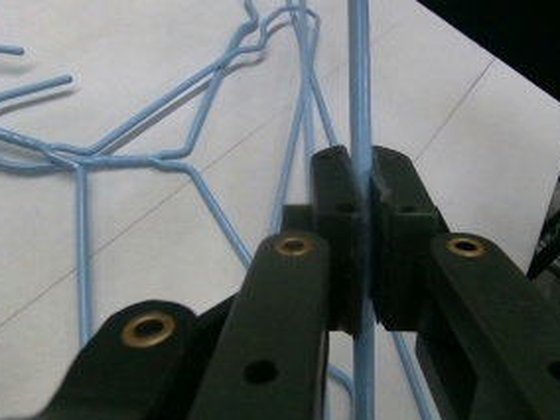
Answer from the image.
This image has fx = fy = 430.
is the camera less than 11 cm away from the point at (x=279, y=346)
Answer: Yep.
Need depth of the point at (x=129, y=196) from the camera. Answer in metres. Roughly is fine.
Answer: 0.23 m.
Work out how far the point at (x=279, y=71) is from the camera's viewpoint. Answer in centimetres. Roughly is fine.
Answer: Its depth is about 32 cm.
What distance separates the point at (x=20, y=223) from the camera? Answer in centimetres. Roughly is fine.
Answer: The depth is 21 cm.
